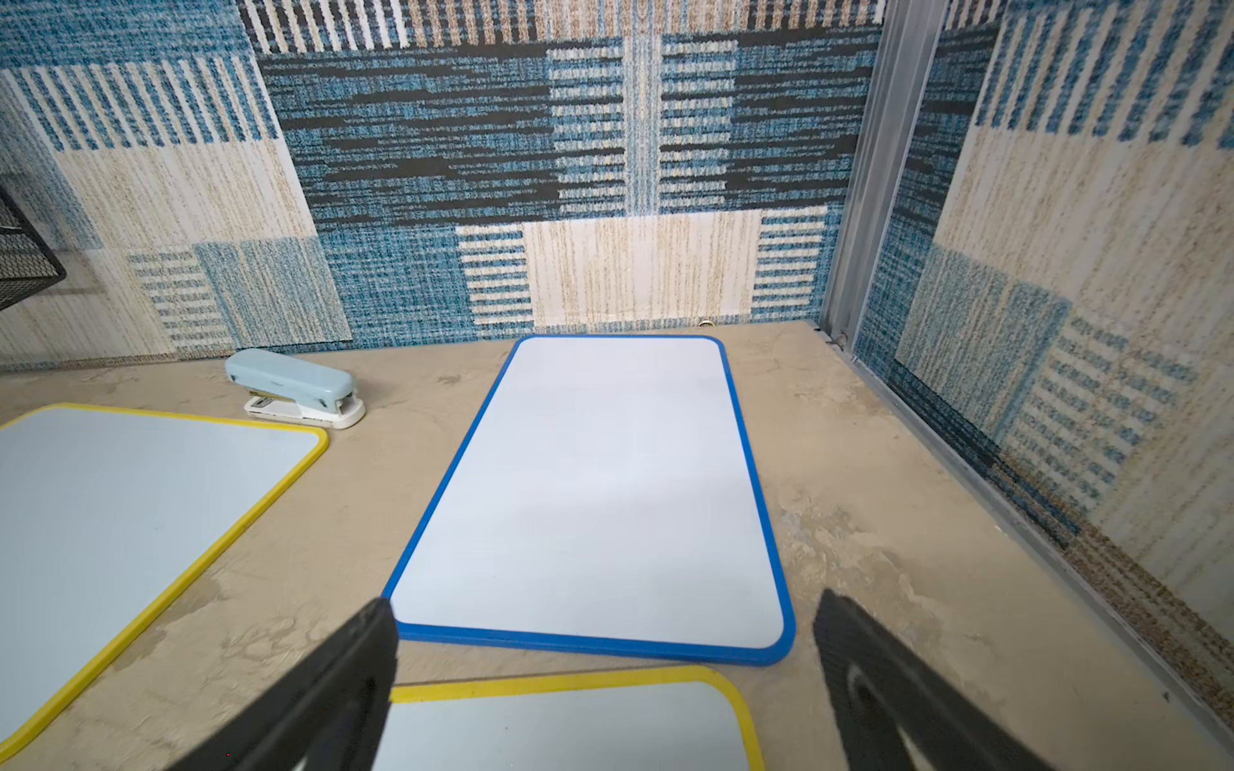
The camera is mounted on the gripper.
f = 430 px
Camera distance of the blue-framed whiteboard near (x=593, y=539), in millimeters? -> 257 mm.
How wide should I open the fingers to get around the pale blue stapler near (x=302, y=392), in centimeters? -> 5.1 cm.
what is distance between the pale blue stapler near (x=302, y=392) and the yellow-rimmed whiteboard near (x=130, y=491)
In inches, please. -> 4.8 in.
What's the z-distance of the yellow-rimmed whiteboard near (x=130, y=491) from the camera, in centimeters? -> 30.4 cm.
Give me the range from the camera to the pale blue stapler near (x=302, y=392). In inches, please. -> 13.4 in.
